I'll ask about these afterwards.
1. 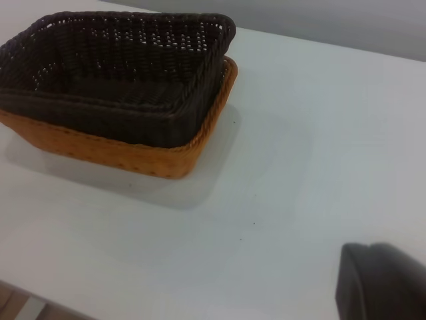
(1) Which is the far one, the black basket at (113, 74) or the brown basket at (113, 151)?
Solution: That would be the black basket.
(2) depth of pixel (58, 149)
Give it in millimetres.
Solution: 557 millimetres from the camera.
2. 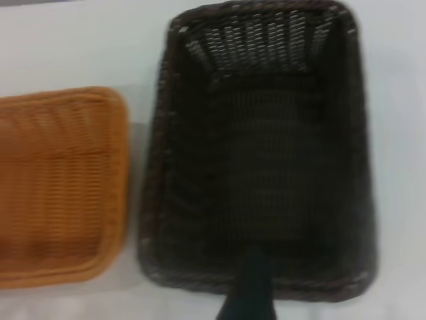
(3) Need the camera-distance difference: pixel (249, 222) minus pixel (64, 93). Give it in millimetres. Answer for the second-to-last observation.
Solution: Just about -167 millimetres.
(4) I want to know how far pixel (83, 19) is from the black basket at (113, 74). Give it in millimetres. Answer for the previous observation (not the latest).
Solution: About 95 millimetres apart.
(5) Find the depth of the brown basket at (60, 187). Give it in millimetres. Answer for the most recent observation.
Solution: 497 millimetres.
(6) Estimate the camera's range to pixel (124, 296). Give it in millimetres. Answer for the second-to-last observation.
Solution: Approximately 441 millimetres.
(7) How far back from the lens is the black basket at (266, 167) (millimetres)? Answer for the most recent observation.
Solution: Maybe 443 millimetres.
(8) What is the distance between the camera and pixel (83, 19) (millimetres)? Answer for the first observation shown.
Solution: The depth is 608 millimetres.
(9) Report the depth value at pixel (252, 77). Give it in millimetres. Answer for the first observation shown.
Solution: 679 millimetres, roughly.
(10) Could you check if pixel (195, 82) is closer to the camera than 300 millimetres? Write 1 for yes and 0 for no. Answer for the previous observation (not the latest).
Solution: 0
